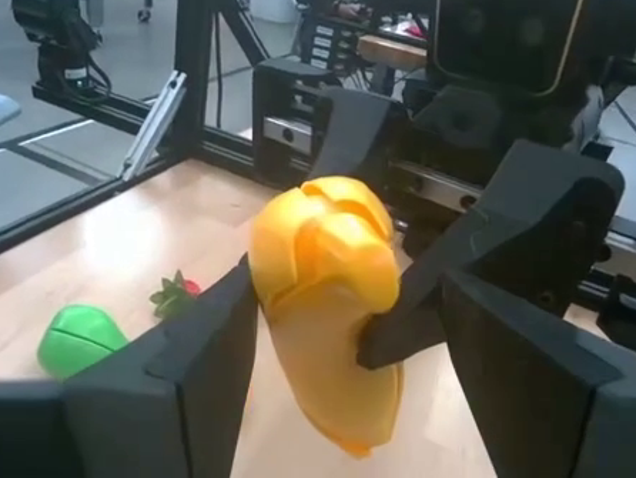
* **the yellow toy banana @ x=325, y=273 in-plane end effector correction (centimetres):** 0.6 left and 1.9 up
